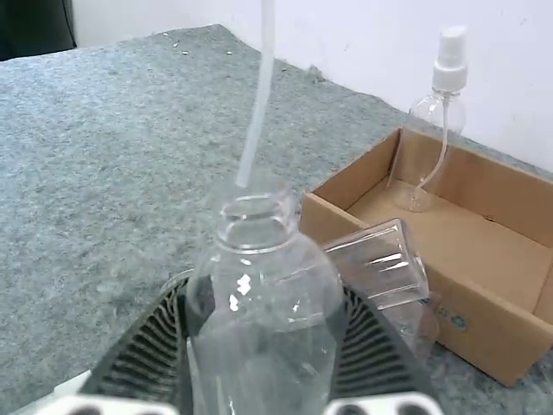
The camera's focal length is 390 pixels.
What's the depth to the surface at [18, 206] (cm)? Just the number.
39
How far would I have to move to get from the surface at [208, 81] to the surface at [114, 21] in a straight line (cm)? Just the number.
73
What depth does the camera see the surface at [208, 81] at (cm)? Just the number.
64
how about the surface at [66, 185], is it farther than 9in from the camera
yep
